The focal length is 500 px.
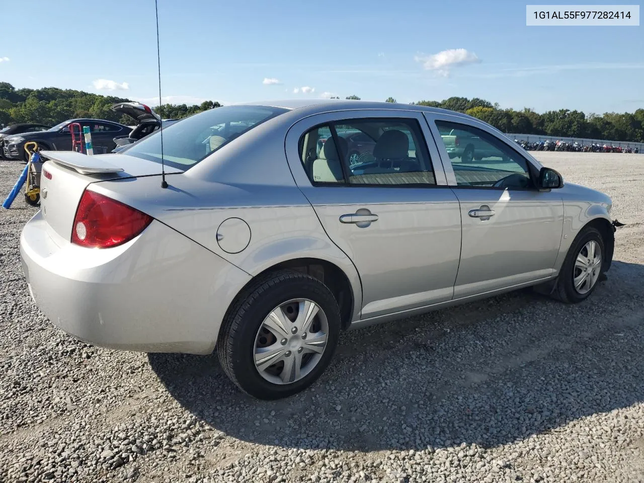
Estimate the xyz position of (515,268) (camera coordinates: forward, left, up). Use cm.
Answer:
(391, -153, -22)

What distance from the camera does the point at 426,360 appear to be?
338 centimetres

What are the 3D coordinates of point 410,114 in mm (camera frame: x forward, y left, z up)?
(3447, -613, 882)

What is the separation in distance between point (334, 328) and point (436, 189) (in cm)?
118

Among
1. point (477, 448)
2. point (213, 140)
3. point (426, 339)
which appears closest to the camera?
point (477, 448)

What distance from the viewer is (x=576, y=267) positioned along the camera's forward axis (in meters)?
4.44

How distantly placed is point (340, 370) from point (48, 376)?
1.81 meters

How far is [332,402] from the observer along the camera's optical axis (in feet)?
9.38

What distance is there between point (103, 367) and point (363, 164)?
2.11 metres

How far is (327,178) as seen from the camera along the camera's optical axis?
293 cm

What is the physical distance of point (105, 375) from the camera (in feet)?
10.1

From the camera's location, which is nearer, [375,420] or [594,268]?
[375,420]

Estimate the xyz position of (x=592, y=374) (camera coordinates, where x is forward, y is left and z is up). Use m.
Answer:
(3.26, -1.78, -0.87)

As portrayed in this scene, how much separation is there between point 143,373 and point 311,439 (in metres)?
1.23

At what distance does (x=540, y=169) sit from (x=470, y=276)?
1.16 metres

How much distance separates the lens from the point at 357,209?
292 cm

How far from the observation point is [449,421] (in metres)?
2.71

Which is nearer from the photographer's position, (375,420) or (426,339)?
(375,420)

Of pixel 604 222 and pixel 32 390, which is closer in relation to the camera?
pixel 32 390

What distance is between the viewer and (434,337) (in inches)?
147

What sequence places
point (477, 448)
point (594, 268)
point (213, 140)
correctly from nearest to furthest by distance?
point (477, 448) → point (213, 140) → point (594, 268)

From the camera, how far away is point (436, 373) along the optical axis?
3.22 metres

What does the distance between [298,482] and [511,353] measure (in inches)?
78.0
